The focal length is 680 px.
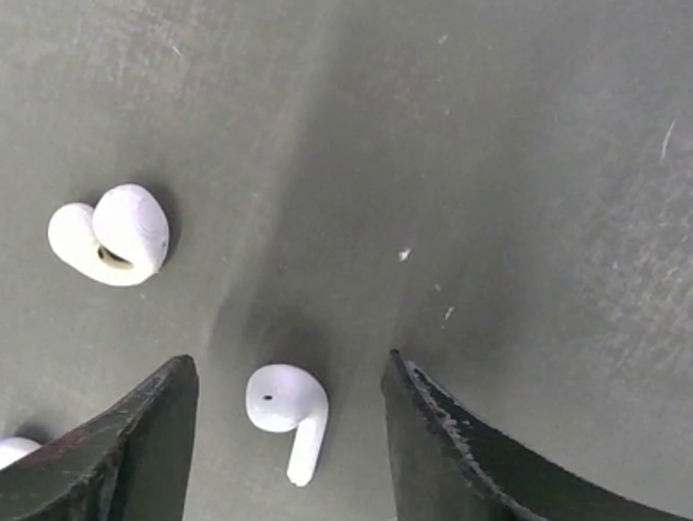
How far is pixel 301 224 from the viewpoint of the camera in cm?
14.7

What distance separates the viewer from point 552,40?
12.8 centimetres

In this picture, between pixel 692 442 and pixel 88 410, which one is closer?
pixel 692 442

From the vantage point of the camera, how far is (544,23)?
5.03 inches

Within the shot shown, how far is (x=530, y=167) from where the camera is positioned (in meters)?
0.135

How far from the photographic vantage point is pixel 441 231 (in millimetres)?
142

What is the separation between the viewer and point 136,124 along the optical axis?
14.9 cm

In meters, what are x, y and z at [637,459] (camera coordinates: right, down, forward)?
(0.062, 0.043, 0.145)

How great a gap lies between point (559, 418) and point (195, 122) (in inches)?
4.00

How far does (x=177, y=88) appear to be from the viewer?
14.6cm

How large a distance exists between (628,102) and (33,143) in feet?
0.425

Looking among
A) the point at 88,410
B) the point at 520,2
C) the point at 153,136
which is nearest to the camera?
the point at 520,2

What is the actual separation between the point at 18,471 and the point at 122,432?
0.054 ft

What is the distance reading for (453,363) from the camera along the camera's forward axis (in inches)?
5.84

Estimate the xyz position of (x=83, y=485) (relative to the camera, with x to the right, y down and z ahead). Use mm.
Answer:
(-31, 26, 77)

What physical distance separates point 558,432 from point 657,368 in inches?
0.96

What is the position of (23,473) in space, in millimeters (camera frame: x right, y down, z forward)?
(-40, 27, 81)

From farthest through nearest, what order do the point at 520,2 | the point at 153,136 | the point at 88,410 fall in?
the point at 88,410, the point at 153,136, the point at 520,2

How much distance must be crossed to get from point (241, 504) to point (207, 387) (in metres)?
0.033

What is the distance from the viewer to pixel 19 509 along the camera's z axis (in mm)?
66

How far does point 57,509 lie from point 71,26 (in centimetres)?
11.5

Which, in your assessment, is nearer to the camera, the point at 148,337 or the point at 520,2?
the point at 520,2

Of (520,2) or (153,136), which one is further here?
(153,136)
